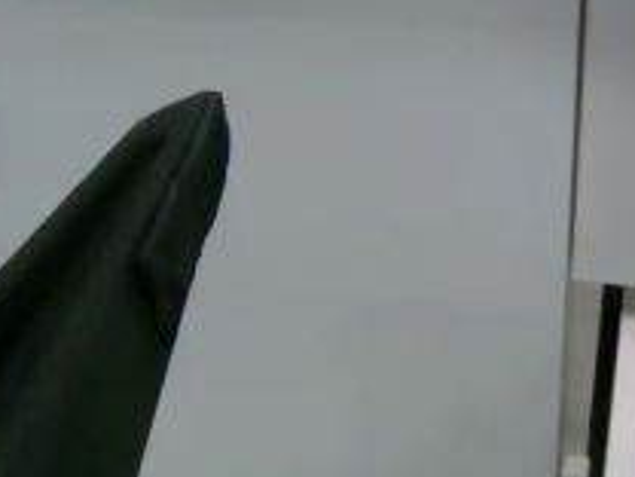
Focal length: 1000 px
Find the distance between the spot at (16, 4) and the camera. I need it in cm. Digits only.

48.3

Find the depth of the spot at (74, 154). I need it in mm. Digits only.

550

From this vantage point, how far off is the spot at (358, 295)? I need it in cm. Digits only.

56.9

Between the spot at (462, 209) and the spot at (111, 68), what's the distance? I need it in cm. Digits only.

17.8

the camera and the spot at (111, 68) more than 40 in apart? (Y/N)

N

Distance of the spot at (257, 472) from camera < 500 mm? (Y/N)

N

